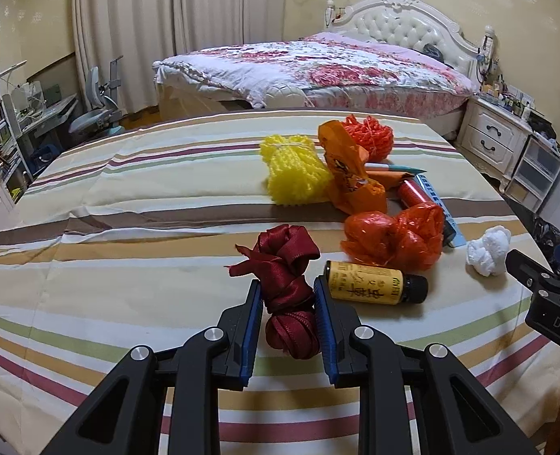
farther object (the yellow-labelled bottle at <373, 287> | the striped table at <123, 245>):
The striped table.
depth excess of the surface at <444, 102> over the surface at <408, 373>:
0.973 m.
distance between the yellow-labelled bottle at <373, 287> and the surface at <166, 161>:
0.281 m.
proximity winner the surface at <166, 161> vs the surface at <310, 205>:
The surface at <310, 205>.
